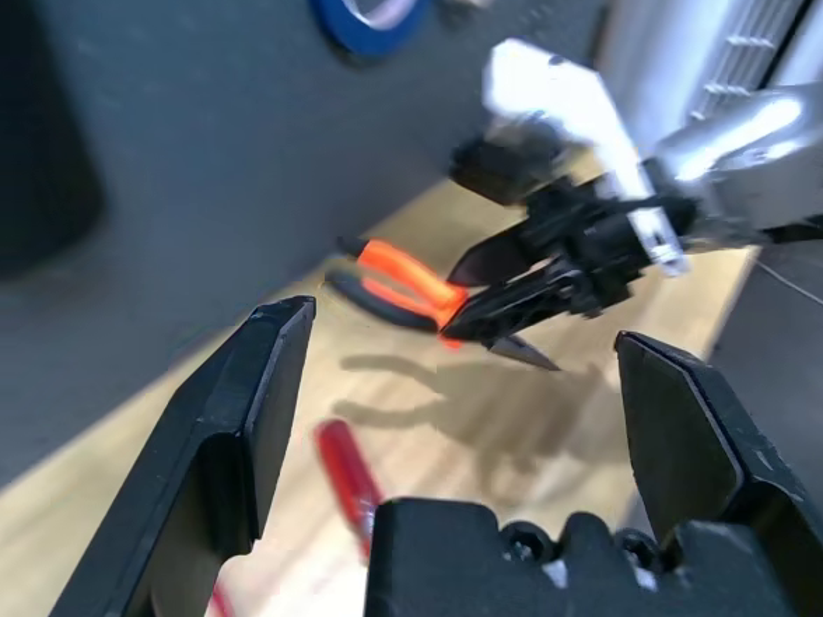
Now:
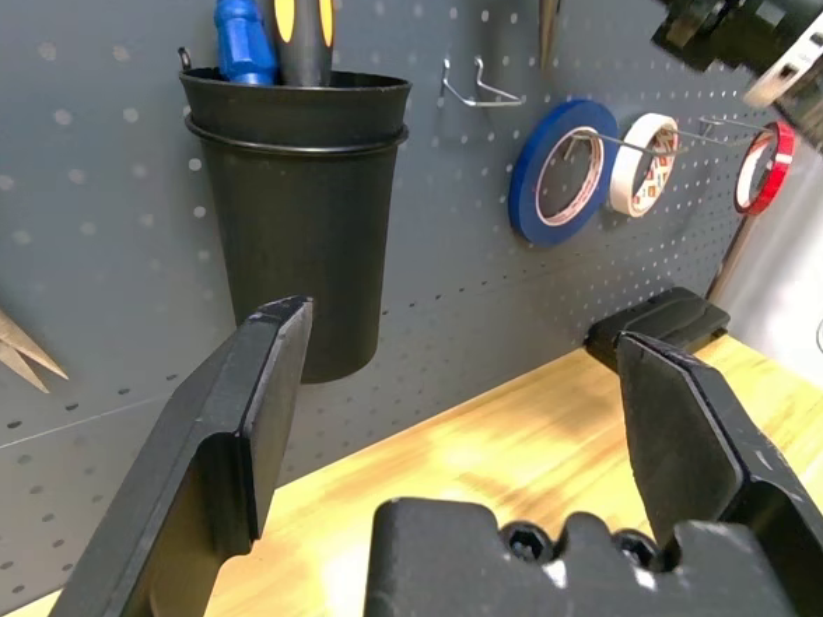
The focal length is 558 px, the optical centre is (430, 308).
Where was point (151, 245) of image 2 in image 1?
out of view
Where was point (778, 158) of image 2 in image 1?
out of view
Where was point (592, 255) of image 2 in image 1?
[438, 64]
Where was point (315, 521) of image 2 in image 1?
hidden
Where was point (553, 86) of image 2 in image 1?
out of view
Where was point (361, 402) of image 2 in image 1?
[187, 289]
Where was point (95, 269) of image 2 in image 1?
out of view
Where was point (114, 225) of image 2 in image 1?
out of view
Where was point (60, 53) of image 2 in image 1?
out of view
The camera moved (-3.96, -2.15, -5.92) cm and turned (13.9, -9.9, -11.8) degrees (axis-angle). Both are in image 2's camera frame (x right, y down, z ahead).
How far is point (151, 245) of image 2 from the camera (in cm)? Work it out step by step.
Same point in image 1: out of view, so can't triangulate
Estimated depth ≈ 26.2 cm
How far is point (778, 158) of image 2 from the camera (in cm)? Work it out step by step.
Same point in image 1: out of view, so can't triangulate
Estimated depth ≈ 49.0 cm
